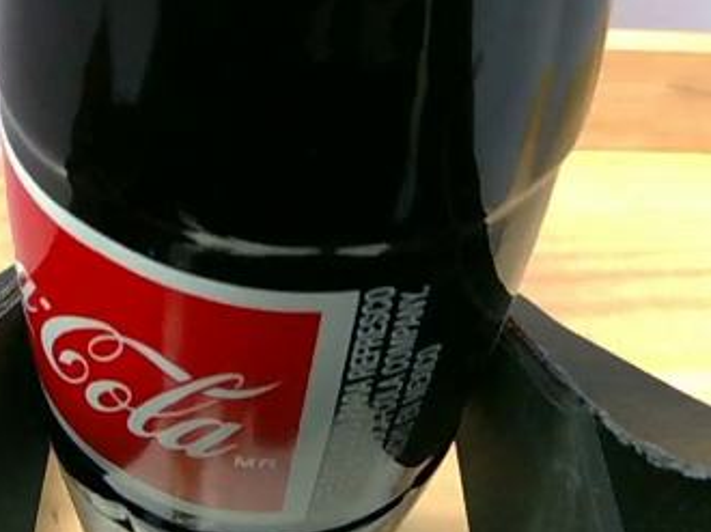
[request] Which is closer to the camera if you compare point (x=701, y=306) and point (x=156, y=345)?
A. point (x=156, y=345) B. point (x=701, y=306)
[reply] A
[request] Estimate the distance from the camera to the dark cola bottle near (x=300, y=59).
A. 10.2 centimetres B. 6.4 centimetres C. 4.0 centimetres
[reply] B
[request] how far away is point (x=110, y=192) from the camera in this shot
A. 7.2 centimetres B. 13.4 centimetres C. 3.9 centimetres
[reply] A
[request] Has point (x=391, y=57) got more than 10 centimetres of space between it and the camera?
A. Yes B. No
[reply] B
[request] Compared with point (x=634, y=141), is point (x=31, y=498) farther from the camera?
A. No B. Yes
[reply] A
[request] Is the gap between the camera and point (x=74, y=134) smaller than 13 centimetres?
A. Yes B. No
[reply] A
